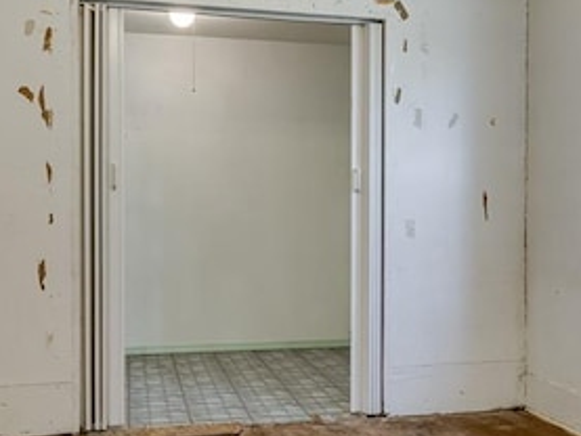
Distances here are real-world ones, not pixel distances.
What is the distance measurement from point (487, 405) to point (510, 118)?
5.34 ft

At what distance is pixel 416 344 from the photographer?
3422 mm

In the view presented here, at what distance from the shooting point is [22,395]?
9.42 ft

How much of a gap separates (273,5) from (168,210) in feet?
7.56

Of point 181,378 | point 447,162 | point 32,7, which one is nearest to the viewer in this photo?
point 32,7

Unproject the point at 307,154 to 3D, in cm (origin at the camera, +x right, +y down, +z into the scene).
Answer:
(13, -55, 538)

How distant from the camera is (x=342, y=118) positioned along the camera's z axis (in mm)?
5466

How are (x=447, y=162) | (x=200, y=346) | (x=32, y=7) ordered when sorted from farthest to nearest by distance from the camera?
(x=200, y=346), (x=447, y=162), (x=32, y=7)

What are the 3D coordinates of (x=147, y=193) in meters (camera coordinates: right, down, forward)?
(-1.20, -0.20, 5.02)

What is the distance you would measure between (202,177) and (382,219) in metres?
2.17

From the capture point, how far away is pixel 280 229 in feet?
17.4

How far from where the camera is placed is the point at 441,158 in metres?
3.48

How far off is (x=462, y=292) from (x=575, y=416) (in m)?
0.82

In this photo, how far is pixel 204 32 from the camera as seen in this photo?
197 inches

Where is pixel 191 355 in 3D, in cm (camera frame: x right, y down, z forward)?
(-82, 113, 495)

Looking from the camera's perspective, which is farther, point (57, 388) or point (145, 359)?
point (145, 359)

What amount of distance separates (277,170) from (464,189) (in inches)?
83.1

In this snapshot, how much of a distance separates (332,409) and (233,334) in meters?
1.83

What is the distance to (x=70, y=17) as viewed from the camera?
2.97 m

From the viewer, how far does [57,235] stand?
9.63 feet

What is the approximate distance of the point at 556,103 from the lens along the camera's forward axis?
11.0ft

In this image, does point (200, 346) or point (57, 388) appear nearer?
point (57, 388)

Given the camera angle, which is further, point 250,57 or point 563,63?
point 250,57
